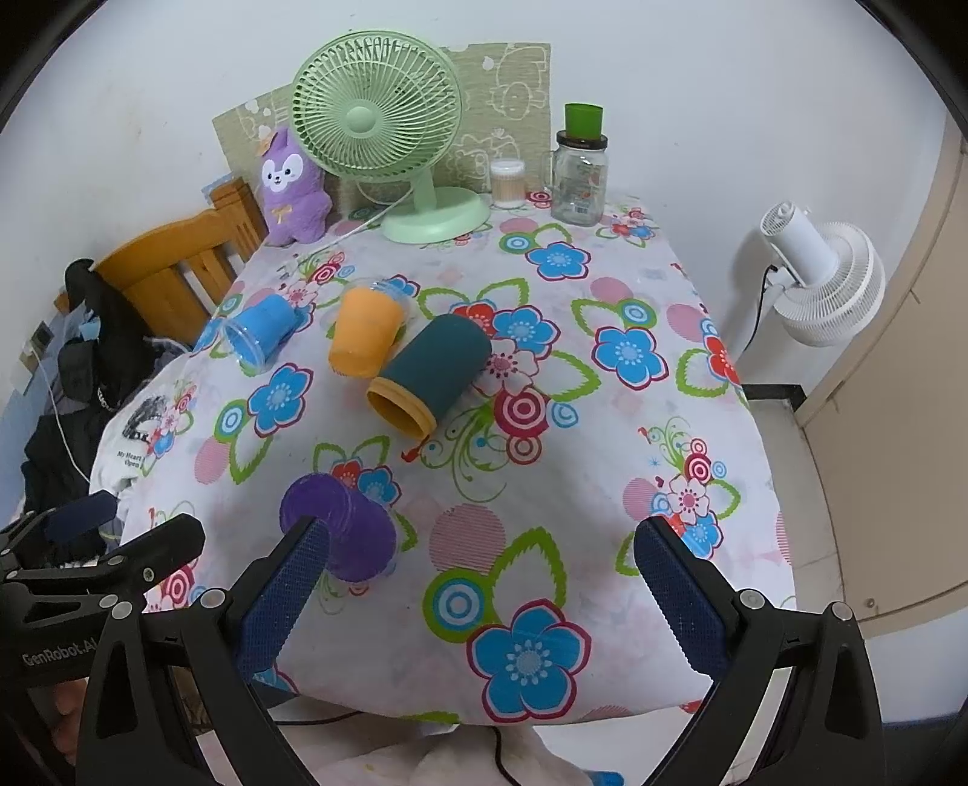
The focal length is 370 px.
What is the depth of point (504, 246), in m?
0.478
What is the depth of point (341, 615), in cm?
24.5
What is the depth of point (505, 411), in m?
0.333
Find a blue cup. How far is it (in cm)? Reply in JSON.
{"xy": [259, 334], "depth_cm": 35.9}
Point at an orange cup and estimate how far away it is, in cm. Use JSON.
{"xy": [366, 340], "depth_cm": 33.2}
